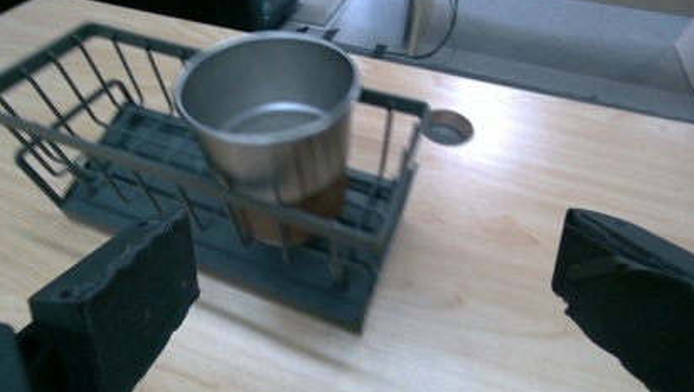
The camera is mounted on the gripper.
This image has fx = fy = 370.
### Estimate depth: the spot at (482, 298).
about 9.3 in

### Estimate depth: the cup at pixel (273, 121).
about 7.7 in

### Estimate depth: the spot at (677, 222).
about 10.8 in

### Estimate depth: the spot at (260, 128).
about 7.6 in

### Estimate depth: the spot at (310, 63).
about 7.3 in

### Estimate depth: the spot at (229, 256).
about 9.1 in

